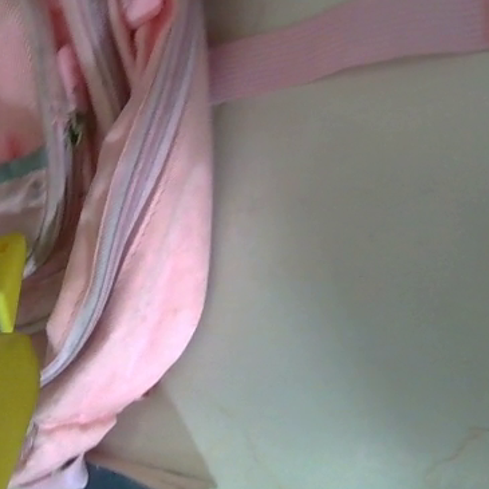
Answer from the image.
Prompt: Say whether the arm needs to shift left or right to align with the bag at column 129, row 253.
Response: Confirmed: left.

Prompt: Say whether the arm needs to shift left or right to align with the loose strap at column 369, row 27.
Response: Confirmed: right.

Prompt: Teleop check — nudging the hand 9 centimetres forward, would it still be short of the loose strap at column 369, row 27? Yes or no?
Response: Yes

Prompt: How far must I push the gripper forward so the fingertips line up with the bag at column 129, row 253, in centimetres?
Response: About 9.8 centimetres along the axis.

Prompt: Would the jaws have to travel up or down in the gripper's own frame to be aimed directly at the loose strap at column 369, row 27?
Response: Shift up.

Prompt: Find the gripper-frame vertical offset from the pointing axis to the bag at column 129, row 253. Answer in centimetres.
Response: The gripper should go 4.7 centimetres down.

